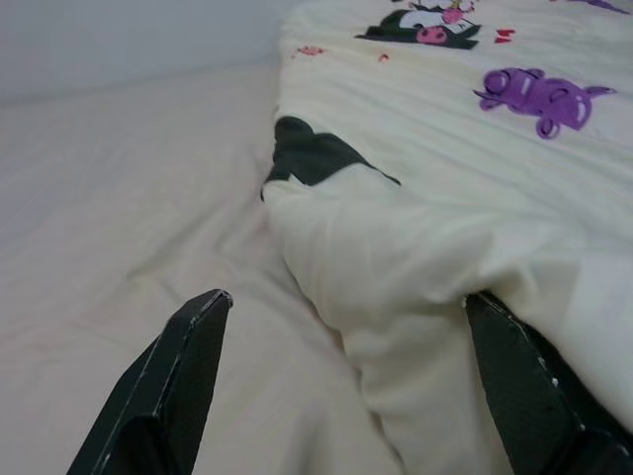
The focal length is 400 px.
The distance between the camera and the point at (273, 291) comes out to thirty-three centimetres.
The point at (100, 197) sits fifty-two centimetres from the camera.
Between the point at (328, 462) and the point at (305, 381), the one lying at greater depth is the point at (305, 381).
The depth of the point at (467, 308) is ten centimetres.
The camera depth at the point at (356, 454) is twenty-two centimetres.
